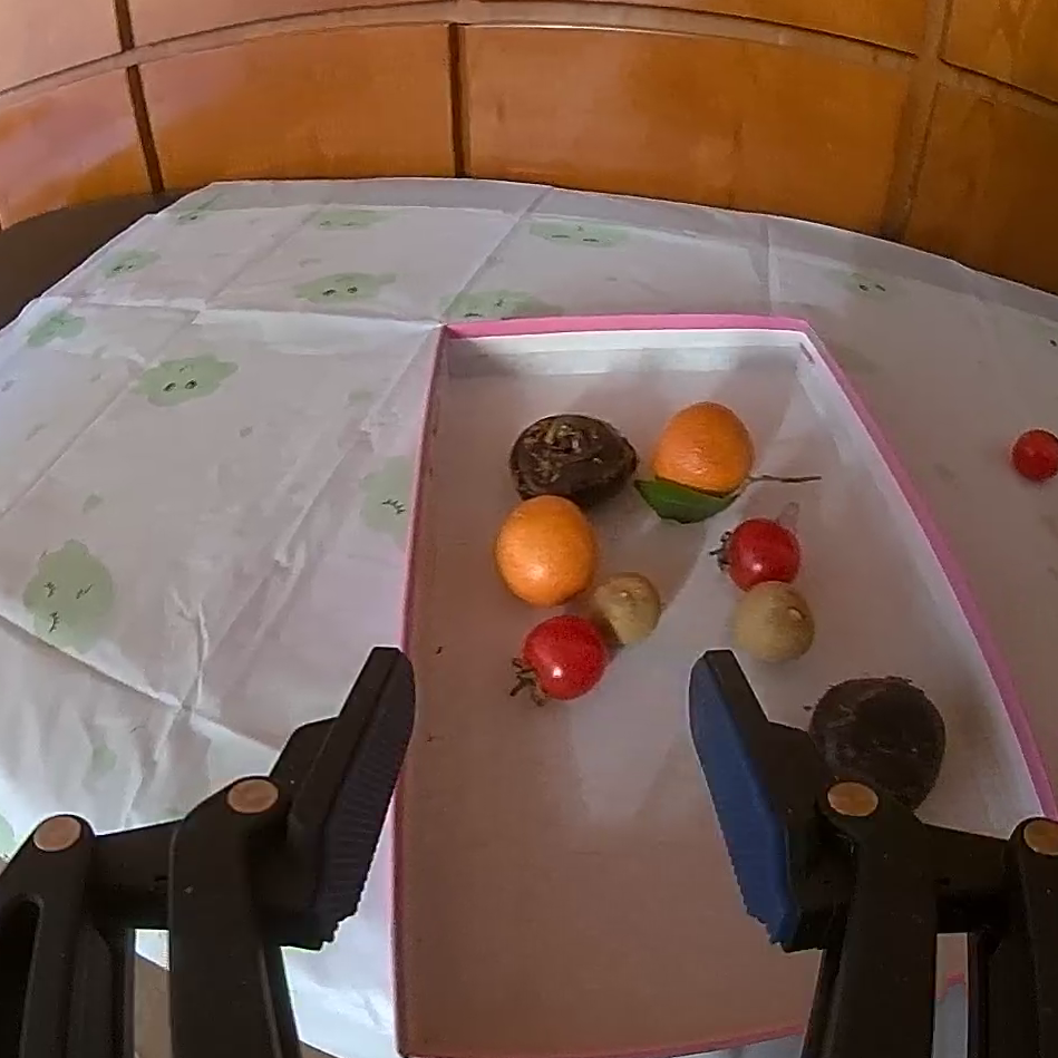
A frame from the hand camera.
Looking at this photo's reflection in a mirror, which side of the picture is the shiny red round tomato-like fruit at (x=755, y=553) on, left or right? Left
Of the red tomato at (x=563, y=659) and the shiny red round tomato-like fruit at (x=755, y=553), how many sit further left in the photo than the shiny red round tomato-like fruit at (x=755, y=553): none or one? One
